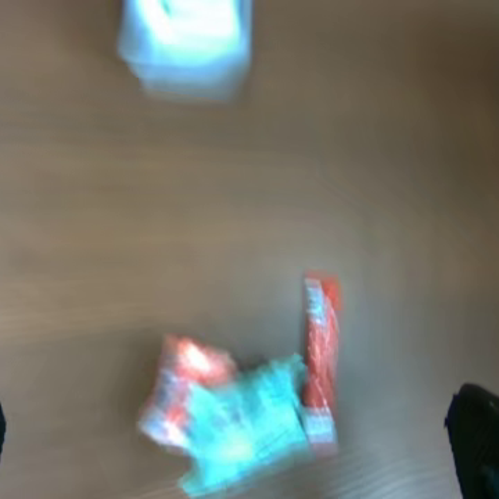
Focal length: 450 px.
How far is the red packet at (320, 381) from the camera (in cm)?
42.0
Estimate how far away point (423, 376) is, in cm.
47.9
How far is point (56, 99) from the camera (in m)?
0.364
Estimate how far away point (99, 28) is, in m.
0.389
